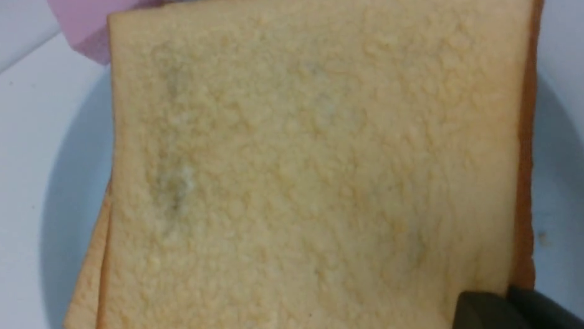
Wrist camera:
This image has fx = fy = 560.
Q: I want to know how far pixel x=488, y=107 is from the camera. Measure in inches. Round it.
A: About 5 inches.
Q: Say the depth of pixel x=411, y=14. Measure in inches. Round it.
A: Looks like 6 inches.
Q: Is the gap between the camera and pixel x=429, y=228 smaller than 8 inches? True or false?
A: True.
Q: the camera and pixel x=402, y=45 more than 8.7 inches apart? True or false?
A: False.
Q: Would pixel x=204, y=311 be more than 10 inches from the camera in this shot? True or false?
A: False.
